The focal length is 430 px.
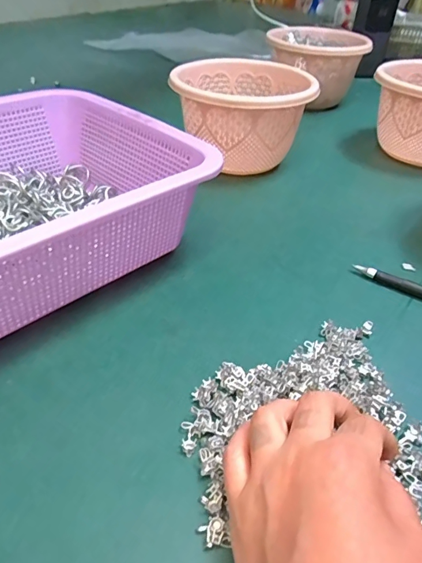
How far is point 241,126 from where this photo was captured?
1.325 feet

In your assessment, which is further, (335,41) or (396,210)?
(335,41)

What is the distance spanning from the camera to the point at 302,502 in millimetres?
144

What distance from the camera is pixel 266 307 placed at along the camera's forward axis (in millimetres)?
301

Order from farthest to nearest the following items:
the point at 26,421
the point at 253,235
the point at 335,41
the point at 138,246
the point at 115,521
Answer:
the point at 335,41 > the point at 253,235 > the point at 138,246 > the point at 26,421 > the point at 115,521

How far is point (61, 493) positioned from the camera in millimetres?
196

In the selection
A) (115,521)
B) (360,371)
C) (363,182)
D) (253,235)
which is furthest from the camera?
(363,182)

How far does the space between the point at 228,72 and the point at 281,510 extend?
464 mm

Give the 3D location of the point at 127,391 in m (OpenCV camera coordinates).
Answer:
(-0.047, 0.062, 0.240)

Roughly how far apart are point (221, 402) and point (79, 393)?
0.080 meters

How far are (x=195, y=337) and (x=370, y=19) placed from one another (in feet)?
2.260

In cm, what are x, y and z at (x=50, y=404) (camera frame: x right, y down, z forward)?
(-8.8, 6.8, 23.2)

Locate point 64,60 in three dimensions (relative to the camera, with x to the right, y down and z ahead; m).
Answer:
(-0.270, -0.408, 0.803)

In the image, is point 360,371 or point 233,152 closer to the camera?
point 360,371

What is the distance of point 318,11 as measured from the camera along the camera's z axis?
1.136m

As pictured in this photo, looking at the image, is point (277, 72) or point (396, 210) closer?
point (396, 210)

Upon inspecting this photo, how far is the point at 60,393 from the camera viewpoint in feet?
0.779

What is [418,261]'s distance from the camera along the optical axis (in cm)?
34.5

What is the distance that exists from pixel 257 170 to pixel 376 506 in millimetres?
360

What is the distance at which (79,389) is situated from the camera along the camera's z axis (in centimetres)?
23.9

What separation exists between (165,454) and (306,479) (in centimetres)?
8.7

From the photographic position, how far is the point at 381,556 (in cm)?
12.9

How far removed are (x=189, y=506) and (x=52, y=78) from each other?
0.810 metres
